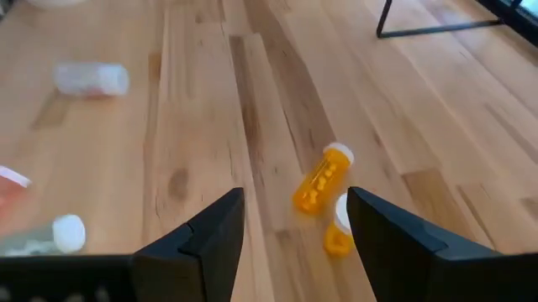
Left/right offset of the upright orange bottle at [338, 242] with respect to the end effector? A rough figure will do.
=> Right: 4 centimetres.
How far must the end effector move forward until its tips are level with the upright orange bottle at [338, 242]? A rough figure will do.
=> 7 centimetres.
Tell me the up/down offset of the upright orange bottle at [338, 242] relative to the end effector's line of sight in the wrist image. A rough figure will do.
=> Down: 8 centimetres.
